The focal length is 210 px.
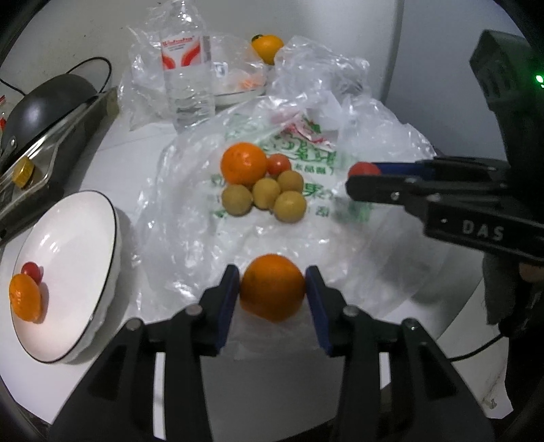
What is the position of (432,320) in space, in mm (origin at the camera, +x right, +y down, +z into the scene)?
(130, 81, 115)

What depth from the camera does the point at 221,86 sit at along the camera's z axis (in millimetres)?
304

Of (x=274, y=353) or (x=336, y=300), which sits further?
(x=274, y=353)

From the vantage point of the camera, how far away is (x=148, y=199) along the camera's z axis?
170mm

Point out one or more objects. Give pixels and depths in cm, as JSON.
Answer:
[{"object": "white plate", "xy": [108, 238], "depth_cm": 13.7}]

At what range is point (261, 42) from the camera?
377mm

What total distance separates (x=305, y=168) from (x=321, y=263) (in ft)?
0.39

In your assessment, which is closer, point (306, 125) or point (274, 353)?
point (274, 353)

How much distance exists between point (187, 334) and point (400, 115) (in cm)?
69.1

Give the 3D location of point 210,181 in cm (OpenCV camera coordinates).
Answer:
(-6.0, -3.7, 19.9)

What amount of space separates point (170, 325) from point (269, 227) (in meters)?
0.12

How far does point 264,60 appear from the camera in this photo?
41.1 centimetres

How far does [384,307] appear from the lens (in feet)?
0.41

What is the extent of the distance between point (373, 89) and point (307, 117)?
2.375ft

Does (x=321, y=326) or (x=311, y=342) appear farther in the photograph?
(x=311, y=342)

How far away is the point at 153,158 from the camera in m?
0.24

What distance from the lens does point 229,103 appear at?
333mm

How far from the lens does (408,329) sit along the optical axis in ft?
0.19
